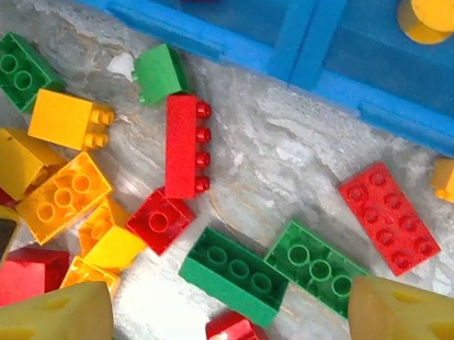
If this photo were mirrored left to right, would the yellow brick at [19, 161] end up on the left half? no
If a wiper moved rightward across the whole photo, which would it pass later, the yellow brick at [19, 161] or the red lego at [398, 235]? the red lego
